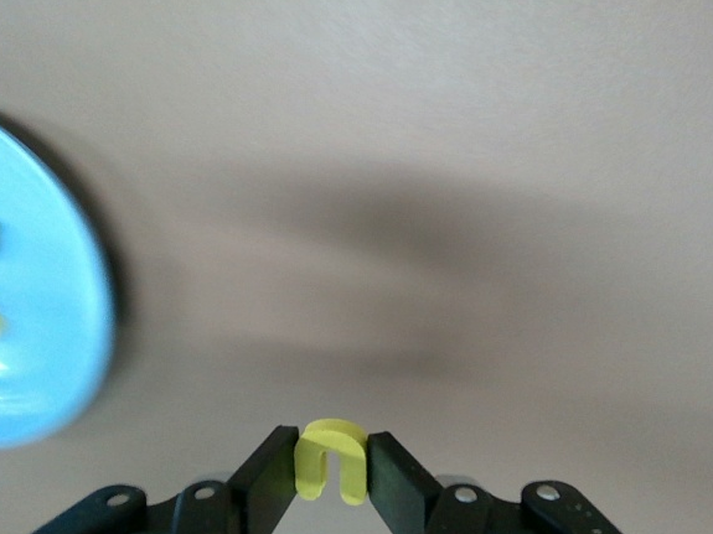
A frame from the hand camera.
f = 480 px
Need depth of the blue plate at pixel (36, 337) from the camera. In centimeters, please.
27.3 cm
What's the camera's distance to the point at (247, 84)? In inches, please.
9.0 in
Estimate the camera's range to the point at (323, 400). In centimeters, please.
27.8 cm
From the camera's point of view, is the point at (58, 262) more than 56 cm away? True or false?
false
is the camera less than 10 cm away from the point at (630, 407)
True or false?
false
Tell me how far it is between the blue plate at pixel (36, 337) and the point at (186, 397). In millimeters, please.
90 mm
